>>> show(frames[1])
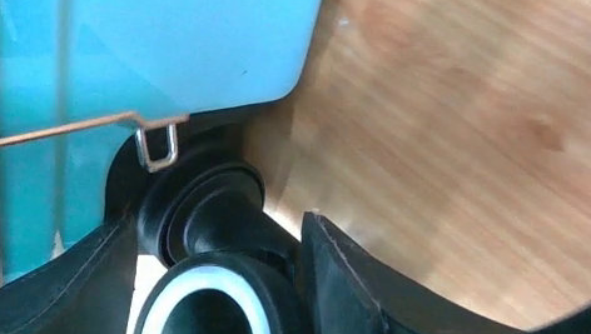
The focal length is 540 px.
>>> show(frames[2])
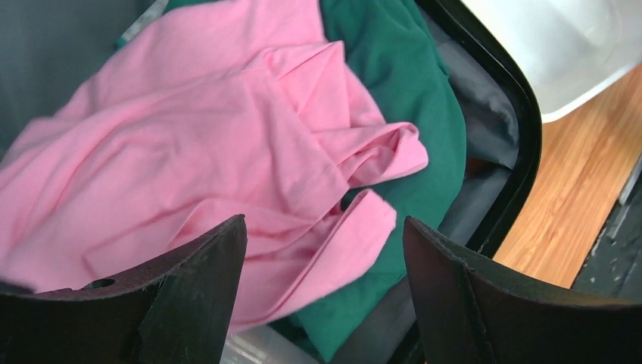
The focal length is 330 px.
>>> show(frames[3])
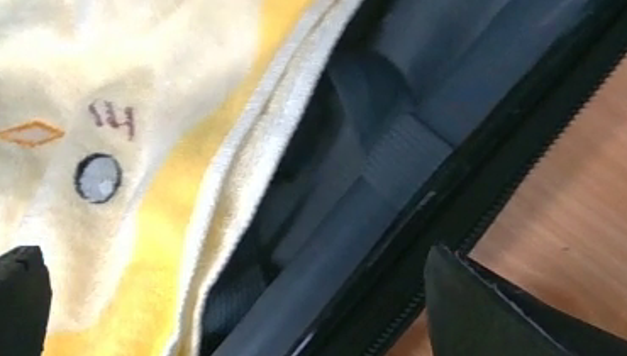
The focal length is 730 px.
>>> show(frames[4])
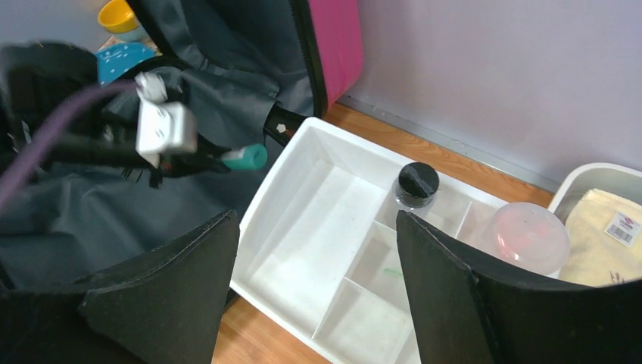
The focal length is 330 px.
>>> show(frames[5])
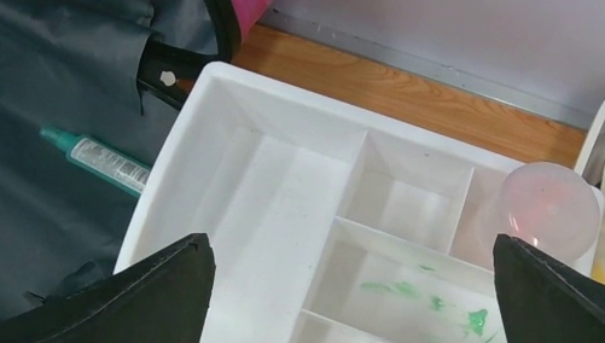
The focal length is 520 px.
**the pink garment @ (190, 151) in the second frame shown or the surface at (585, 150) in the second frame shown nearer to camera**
The pink garment @ (190, 151) in the second frame shown

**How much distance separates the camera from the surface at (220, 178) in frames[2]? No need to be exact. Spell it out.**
Eight inches

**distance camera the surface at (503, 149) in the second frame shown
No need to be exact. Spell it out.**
Twelve inches

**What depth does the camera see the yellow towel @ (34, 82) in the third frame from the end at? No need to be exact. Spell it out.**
Eleven inches

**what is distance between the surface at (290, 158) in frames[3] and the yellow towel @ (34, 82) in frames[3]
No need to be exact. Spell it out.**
Four inches

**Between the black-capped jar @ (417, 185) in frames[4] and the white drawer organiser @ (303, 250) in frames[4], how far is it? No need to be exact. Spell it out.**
Five inches

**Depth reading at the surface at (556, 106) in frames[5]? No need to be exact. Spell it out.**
Twenty-two inches

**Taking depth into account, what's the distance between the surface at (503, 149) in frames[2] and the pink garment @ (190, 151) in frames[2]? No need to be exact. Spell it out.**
Ten inches

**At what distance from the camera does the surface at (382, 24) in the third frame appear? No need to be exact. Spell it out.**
Ten inches

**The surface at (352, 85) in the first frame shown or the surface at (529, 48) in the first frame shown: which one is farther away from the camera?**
The surface at (352, 85) in the first frame shown

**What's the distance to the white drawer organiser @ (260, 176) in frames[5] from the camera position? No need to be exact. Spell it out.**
Thirteen inches

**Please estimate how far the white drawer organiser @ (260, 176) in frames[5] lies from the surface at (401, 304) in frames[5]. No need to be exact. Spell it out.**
Five inches

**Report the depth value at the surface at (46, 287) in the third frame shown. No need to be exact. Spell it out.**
Six inches

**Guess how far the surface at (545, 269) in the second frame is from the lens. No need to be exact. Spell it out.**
Sixteen inches

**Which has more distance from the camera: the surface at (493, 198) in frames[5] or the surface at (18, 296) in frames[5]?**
The surface at (18, 296) in frames[5]

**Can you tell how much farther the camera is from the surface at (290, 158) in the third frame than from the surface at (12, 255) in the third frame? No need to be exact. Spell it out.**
Five inches

